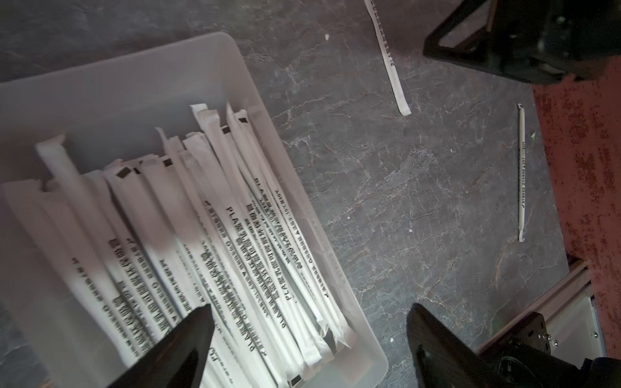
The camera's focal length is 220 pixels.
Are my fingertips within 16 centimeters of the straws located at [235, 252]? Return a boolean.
True

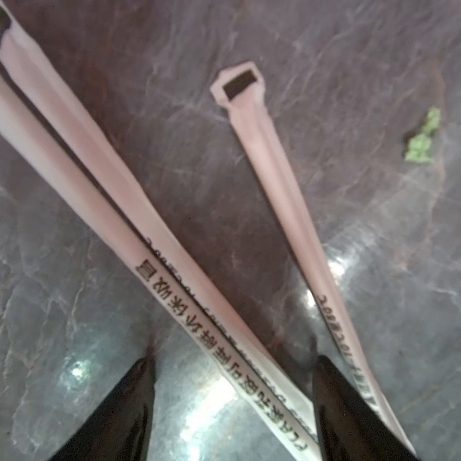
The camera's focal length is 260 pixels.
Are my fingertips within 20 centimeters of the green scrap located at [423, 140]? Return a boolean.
True

